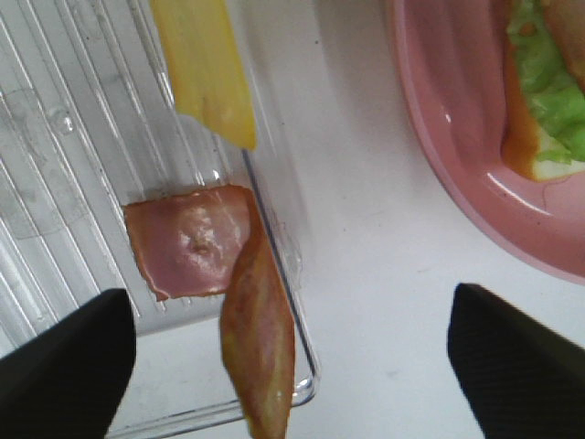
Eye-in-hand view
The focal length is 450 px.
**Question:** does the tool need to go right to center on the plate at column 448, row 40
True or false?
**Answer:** true

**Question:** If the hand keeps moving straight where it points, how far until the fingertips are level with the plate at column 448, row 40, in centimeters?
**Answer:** Roughly 5.7 centimeters.

